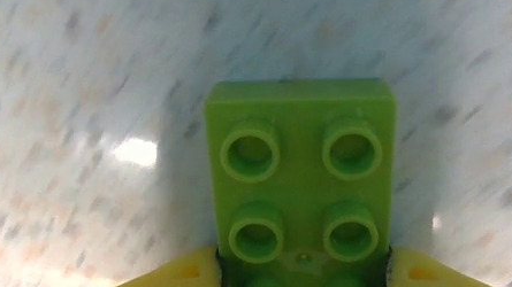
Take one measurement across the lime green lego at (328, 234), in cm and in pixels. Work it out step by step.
Actual size ≈ 3.1 cm
Opposite edges: (219, 234), (388, 234)
Apparent size = 388 − 219 = 169 px
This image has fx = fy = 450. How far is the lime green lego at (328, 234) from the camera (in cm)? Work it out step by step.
Distance = focal length × actual size / apparent size = 450 × 3.1 / 169 = 8.3 cm
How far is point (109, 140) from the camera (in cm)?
8.5
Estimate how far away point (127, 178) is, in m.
0.088
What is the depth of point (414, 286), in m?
0.073
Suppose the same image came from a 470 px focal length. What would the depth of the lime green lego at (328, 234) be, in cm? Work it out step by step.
Distance = focal length × actual size / apparent size = 470 × 3.1 / 169 = 8.6 cm
